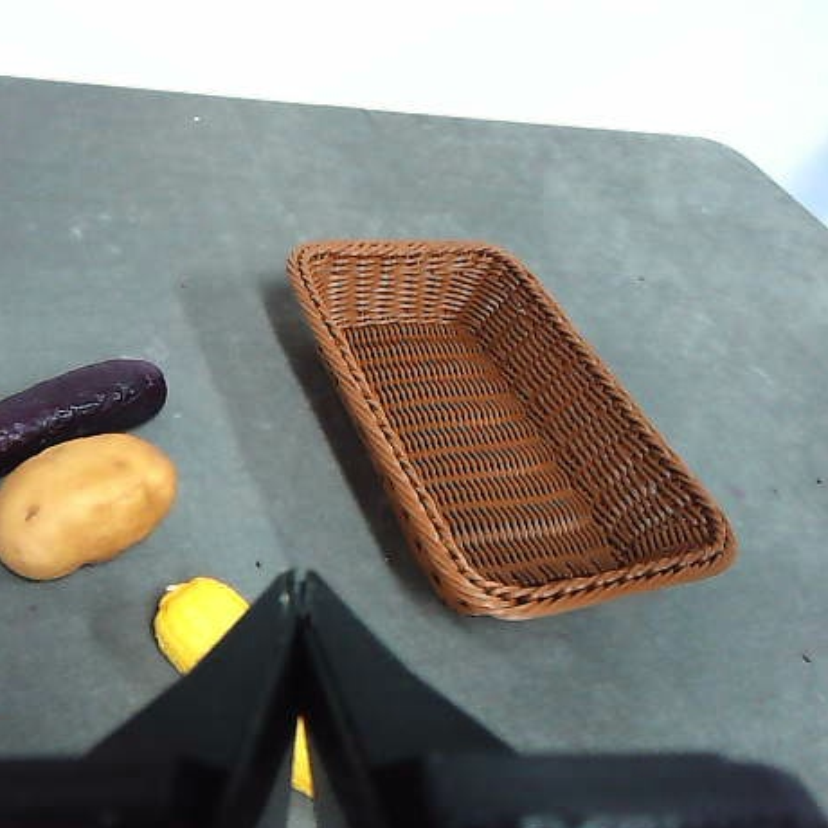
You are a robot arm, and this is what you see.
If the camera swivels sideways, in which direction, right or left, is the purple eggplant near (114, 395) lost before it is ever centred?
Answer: Right.
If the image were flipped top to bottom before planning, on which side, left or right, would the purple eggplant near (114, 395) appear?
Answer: Left.
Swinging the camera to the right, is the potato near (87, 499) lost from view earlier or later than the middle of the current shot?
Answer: Earlier.
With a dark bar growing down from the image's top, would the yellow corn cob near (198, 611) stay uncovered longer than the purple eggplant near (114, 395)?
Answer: Yes.
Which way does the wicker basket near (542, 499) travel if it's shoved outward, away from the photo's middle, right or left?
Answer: Right.
